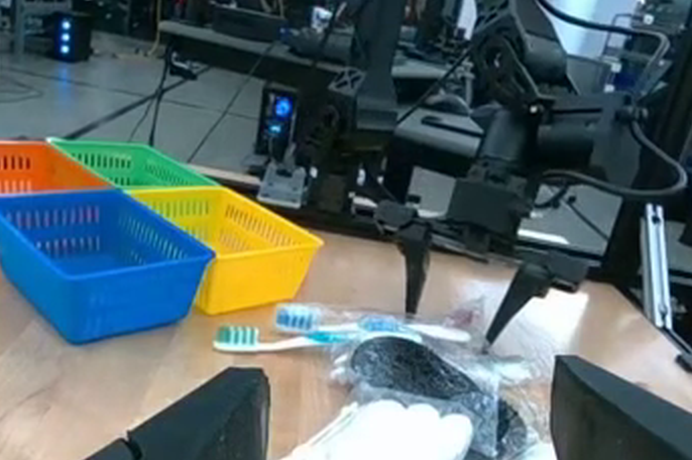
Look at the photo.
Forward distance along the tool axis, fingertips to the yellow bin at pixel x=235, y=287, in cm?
37.6
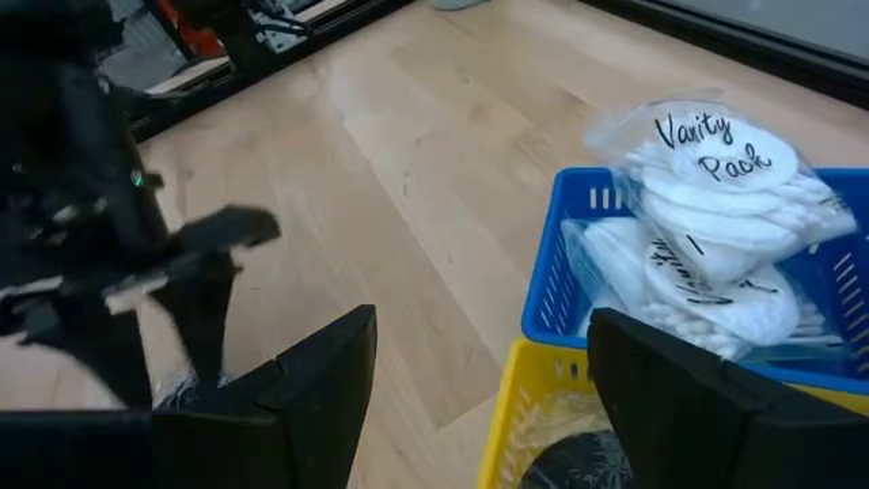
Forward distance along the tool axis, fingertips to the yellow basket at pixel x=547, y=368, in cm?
6.8
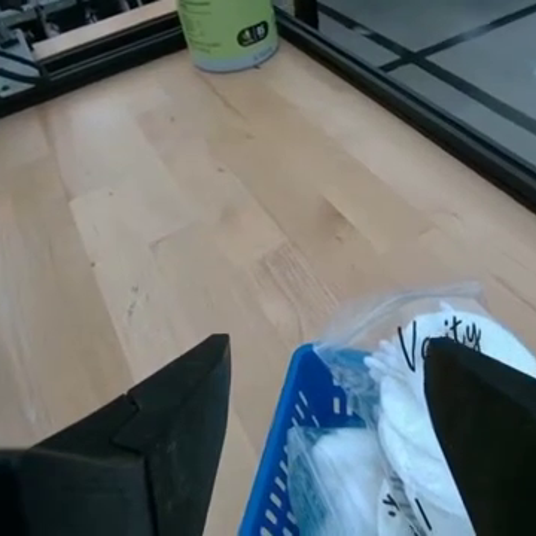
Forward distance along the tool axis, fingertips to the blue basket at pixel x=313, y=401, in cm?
9.8
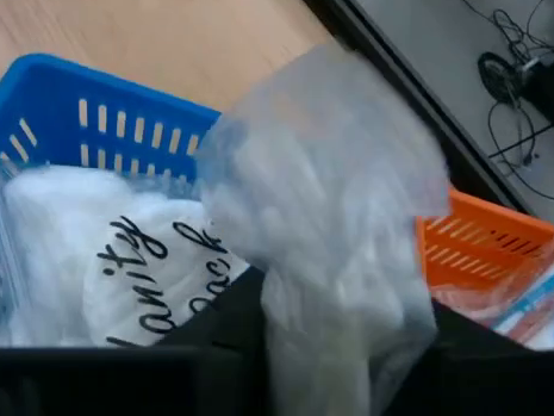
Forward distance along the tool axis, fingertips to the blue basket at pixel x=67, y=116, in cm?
4.7
